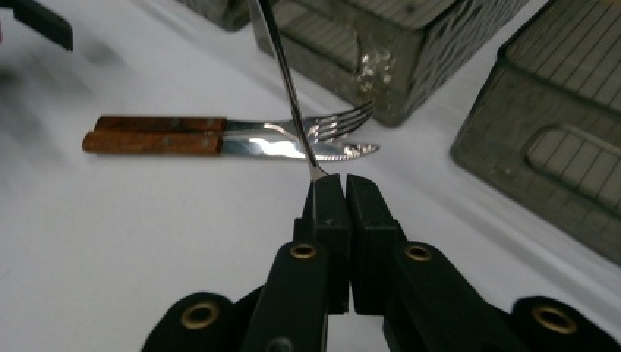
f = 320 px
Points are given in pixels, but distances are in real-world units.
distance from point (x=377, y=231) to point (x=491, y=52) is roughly 10 in
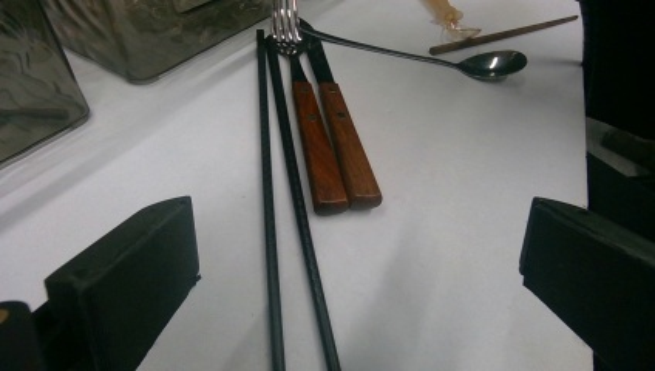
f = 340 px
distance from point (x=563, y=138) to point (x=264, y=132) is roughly 8 in
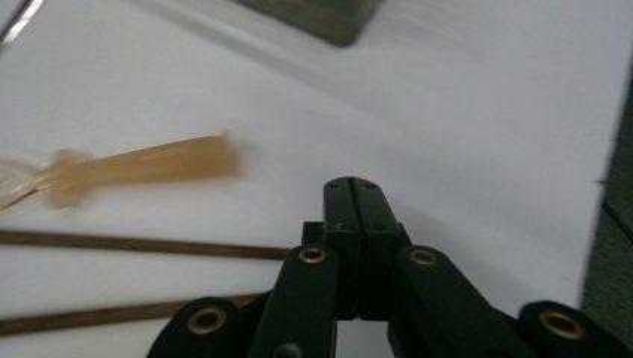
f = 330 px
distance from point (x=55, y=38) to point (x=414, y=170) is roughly 8 in
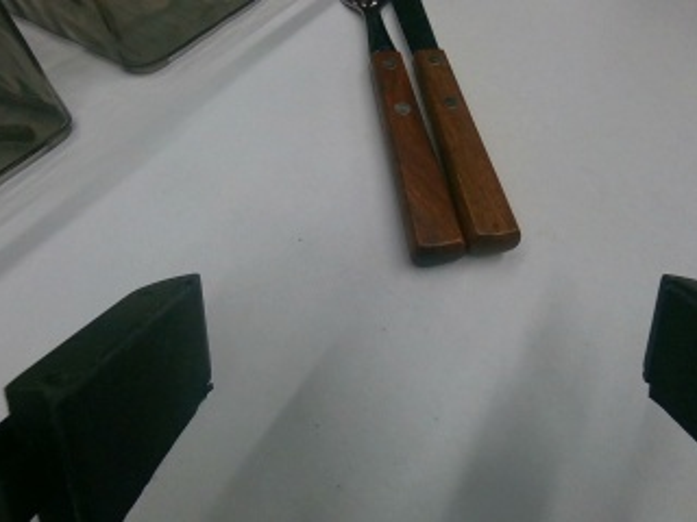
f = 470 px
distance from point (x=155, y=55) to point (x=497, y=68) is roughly 6 in
